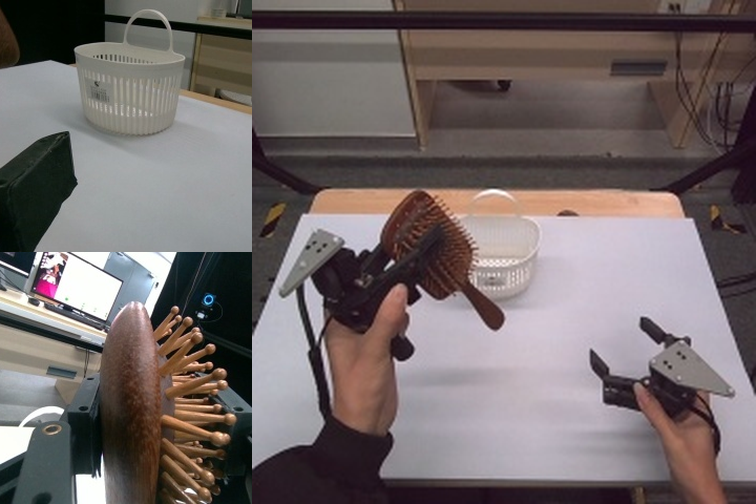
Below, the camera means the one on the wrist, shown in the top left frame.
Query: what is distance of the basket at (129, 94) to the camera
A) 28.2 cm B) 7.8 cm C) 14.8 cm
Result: A
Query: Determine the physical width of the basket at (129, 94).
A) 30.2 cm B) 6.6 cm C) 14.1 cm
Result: C
